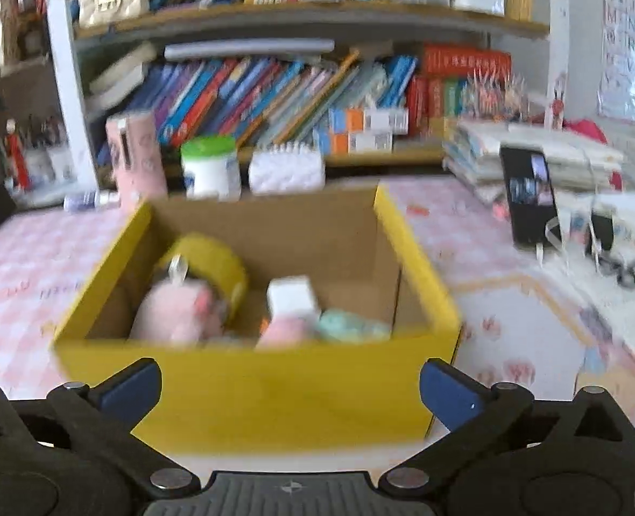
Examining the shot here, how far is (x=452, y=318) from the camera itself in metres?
0.213

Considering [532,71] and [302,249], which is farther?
[532,71]

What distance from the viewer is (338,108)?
718mm

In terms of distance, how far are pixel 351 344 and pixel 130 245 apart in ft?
0.718

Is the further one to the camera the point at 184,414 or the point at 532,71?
the point at 532,71

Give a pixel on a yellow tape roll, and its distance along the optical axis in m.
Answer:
[216, 259], 0.346 m

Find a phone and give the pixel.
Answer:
[529,199]

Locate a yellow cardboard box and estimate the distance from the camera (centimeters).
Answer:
(248, 392), 20.4 centimeters

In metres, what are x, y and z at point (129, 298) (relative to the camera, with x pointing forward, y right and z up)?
(0.303, -0.153, -0.033)

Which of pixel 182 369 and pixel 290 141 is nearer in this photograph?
pixel 182 369

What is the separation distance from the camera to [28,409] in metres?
0.066

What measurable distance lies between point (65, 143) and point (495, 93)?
0.917m

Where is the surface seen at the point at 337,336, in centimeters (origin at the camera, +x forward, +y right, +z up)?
(33.5, 1.7, -6.5)

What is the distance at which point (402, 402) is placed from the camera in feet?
0.750

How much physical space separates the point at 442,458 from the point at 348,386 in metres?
0.155

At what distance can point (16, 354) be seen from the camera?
32.6 centimetres

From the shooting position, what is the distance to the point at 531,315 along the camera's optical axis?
1.254ft

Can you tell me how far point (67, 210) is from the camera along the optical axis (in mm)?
615

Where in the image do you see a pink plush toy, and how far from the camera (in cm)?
[179,312], 28.1 cm

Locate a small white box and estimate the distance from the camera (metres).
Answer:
(293,296), 0.375 metres

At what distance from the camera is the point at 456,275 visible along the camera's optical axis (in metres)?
0.447

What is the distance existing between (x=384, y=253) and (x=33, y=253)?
517 mm
